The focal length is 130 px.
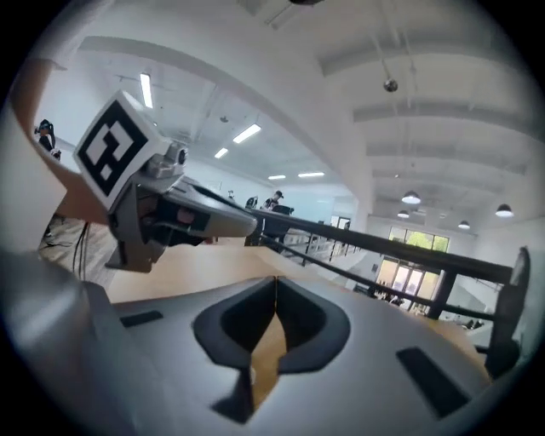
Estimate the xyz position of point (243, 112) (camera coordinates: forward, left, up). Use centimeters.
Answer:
(310.5, 93.1, 296.6)

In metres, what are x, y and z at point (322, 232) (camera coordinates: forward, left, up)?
(0.810, -0.304, -0.120)

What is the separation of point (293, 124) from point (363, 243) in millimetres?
1587

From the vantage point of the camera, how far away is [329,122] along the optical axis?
6.144 ft

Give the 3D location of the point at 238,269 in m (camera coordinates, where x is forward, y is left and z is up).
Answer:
(0.582, 0.184, -0.267)

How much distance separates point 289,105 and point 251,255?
1.708 meters

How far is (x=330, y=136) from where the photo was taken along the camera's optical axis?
6.535 feet

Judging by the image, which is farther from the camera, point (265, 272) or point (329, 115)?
point (329, 115)

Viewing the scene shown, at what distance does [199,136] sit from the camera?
4.402 m

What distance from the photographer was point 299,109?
1401 mm

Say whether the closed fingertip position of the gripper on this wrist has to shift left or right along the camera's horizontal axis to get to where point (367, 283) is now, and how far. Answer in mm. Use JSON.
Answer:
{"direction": "right", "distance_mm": 534}

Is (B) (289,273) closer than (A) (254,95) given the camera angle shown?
Yes

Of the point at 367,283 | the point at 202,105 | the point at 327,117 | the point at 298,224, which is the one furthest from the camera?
the point at 202,105

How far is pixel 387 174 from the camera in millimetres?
3861

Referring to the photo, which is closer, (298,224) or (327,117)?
(298,224)

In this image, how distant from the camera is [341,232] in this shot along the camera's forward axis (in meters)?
0.720

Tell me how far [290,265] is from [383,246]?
54.2 cm

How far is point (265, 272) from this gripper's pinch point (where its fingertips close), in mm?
561

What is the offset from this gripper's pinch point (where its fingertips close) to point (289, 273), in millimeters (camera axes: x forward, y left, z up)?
(552, -78, -269)

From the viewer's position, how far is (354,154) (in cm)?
289.2

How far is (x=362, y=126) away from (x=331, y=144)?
5.631 feet

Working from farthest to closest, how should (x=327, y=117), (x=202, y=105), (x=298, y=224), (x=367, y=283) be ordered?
(x=202, y=105) → (x=327, y=117) → (x=298, y=224) → (x=367, y=283)

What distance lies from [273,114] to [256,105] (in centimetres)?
23.4

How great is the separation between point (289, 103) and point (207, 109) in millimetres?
3228

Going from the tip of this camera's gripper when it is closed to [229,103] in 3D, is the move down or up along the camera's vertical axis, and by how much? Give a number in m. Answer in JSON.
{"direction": "up", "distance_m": 3.072}

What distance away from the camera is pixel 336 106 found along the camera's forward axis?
1945 millimetres

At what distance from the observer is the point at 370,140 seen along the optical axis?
2.968 m
